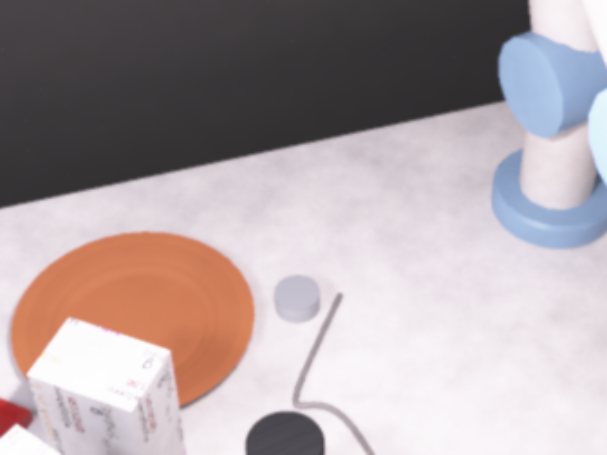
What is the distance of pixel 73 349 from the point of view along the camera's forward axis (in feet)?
3.383

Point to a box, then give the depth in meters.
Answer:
(109,408), 0.999 meters

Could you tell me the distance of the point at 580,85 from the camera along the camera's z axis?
3.822 feet

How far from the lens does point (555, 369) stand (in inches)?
47.40

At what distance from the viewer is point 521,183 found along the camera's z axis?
133.1 cm

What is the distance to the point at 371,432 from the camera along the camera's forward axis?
1158 mm

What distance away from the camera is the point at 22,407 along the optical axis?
1169 mm

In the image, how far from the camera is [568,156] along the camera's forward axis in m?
1.253

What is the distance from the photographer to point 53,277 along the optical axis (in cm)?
128.5
